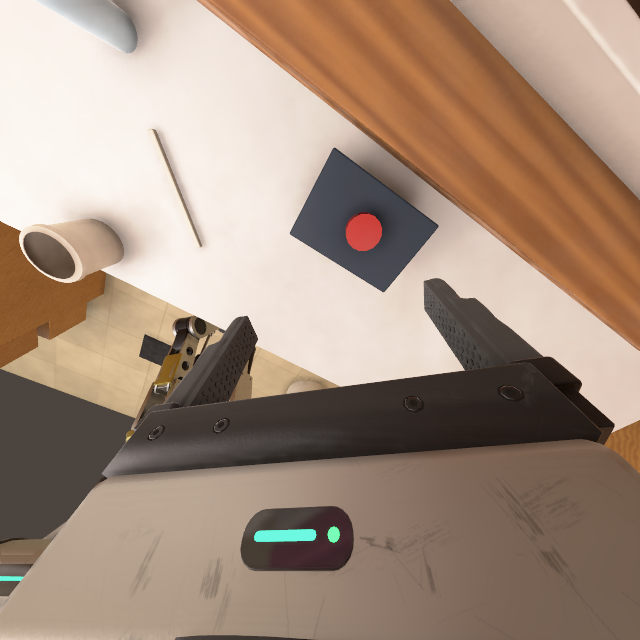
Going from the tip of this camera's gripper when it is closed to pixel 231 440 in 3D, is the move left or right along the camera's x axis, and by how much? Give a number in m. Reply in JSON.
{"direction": "left", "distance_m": 0.031}

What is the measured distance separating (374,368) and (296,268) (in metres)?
0.24

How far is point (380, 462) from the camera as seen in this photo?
46mm

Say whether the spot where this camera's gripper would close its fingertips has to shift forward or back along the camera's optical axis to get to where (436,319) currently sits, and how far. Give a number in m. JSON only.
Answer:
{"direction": "back", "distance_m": 0.027}

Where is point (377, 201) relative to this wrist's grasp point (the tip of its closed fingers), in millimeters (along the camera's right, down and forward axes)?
(49, -113, 83)

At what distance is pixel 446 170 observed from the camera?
215 millimetres

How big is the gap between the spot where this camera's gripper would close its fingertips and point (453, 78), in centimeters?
20.9

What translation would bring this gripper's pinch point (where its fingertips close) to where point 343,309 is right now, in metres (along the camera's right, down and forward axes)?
(0.031, -0.013, 0.244)

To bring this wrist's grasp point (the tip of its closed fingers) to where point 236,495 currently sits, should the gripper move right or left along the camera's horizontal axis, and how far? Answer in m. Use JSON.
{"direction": "left", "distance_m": 0.025}

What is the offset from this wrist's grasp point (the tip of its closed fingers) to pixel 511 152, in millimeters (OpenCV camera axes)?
(158, -141, 53)

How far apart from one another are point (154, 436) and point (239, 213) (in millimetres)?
324

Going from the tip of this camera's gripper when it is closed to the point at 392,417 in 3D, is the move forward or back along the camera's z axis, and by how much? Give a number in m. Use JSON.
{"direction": "back", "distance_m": 0.098}

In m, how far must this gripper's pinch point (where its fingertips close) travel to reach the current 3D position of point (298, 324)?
0.27

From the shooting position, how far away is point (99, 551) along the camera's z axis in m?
0.04

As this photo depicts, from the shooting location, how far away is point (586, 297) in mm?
268

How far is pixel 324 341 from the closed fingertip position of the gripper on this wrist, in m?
0.28

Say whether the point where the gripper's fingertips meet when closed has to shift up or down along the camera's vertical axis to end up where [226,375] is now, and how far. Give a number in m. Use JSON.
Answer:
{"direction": "down", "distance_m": 0.033}

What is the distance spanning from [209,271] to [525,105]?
1.307 ft

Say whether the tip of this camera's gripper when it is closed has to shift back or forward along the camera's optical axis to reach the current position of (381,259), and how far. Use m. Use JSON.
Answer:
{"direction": "forward", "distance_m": 0.112}

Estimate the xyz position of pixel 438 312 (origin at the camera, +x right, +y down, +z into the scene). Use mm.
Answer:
(60, -4, 119)
